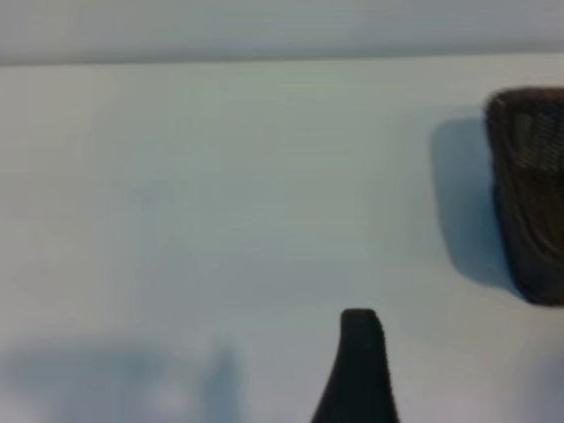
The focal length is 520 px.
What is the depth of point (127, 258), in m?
0.463
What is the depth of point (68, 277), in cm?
45.2
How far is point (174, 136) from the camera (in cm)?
54.6
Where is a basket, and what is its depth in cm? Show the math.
Location: (555, 193)
Endpoints: (544, 88), (544, 305)
Span in pixels = 305 − 88 = 217 px
Actual span ≈ 19.8 cm
Depth = focal length × actual span / span in pixels = 520 × 19.8 / 217 = 47.4 cm
